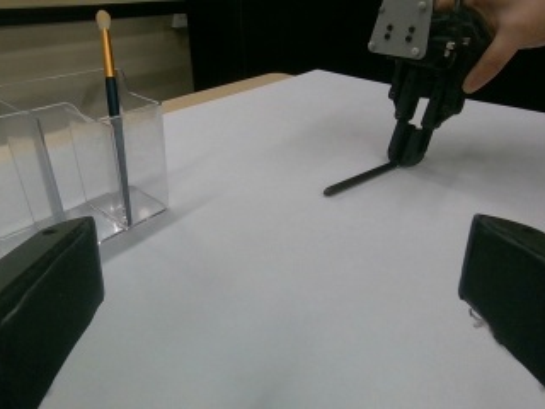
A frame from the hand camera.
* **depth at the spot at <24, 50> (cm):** 126.5
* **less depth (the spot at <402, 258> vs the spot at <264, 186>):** spot at <402, 258>
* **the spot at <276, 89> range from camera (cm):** 61.3
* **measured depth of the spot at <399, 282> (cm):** 24.3
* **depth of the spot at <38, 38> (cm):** 129.0
